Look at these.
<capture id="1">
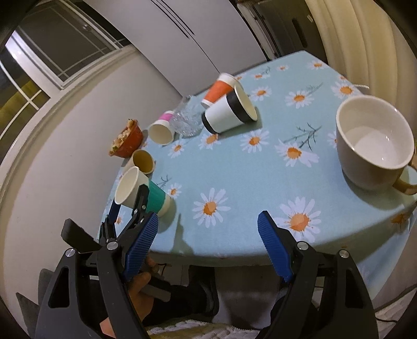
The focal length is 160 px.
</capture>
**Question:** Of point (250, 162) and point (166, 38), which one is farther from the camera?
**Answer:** Point (166, 38).

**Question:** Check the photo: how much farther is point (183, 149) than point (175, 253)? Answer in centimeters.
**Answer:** ~14.8 cm.

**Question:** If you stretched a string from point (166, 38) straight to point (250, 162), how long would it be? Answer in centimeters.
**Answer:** ~158.8 cm.

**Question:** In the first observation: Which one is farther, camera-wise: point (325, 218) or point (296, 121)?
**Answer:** Point (296, 121).

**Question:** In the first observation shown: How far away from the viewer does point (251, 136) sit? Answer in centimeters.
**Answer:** ~26.9 cm.

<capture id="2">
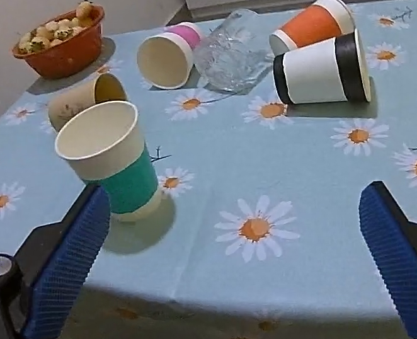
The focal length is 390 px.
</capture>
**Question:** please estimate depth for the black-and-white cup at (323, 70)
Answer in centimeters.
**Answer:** ~34.9 cm.

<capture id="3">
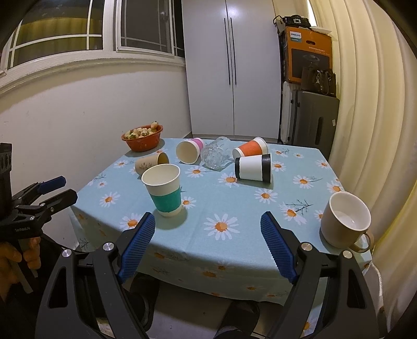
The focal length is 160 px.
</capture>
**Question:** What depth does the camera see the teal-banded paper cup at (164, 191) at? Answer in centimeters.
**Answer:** ~27.6 cm.

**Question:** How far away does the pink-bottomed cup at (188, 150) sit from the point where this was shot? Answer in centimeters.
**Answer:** ~48.6 cm.

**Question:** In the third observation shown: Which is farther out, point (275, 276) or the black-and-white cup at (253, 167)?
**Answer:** The black-and-white cup at (253, 167).

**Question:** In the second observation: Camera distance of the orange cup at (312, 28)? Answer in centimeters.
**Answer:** ~41.4 cm.

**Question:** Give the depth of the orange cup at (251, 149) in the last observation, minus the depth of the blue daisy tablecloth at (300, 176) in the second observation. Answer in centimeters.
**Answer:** 11.3 cm.

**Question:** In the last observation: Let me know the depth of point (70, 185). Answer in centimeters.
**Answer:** ~56.8 cm.

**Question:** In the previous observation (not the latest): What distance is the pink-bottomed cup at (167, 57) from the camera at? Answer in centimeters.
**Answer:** ~47.7 cm.

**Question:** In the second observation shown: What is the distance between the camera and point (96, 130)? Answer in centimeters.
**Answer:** ~33.4 cm.

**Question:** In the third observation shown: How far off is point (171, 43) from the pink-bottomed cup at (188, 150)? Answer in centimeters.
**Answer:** ~143.7 cm.

